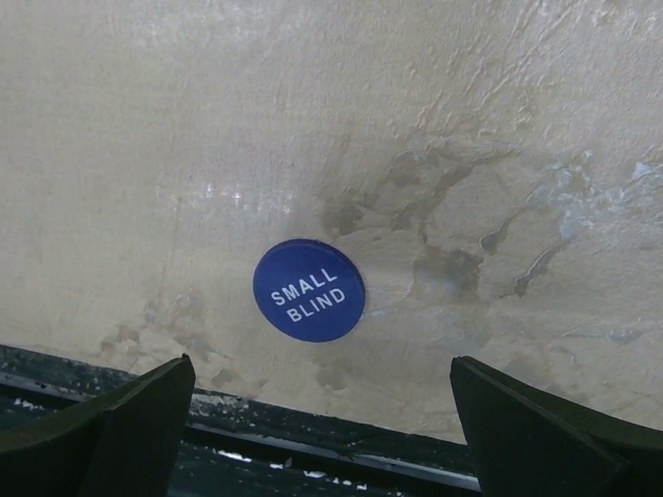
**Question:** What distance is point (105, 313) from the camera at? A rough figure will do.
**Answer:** 0.22 m

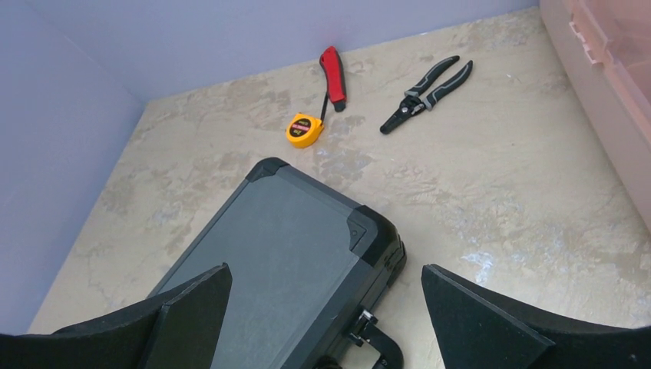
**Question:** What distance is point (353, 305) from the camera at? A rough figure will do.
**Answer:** 0.33 m

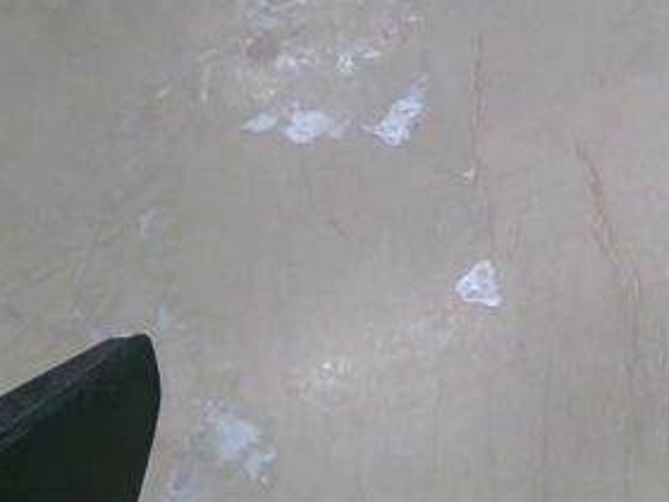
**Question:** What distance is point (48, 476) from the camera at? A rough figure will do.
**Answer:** 0.12 m

